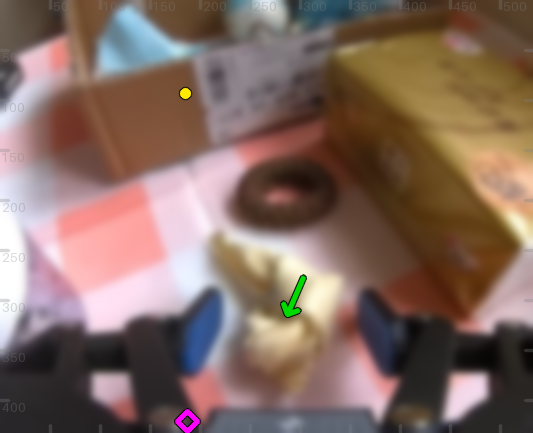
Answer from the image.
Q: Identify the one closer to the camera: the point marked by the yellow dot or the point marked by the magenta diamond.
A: the point marked by the magenta diamond
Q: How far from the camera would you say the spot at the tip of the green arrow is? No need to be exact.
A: 0.14 metres
